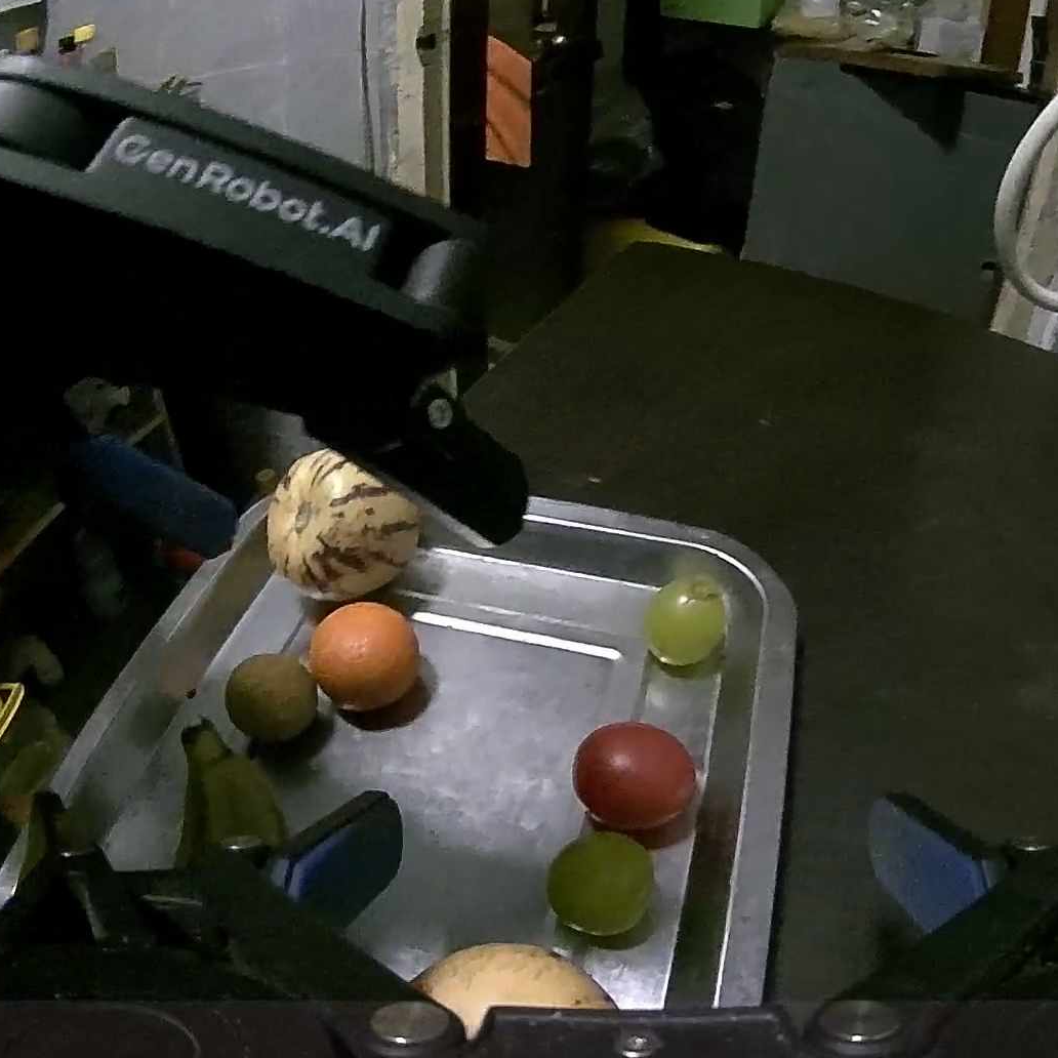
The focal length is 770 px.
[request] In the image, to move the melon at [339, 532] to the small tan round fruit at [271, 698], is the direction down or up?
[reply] Down.
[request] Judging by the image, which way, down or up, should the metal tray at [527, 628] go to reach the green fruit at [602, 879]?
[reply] Down.
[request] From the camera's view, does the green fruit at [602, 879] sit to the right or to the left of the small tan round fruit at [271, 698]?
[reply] Right.
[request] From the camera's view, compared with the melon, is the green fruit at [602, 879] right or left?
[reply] Right.
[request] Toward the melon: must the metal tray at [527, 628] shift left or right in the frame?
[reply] Left.
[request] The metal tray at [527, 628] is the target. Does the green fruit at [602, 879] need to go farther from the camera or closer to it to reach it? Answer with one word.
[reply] Farther.
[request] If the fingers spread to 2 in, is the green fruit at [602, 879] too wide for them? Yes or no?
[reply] No.
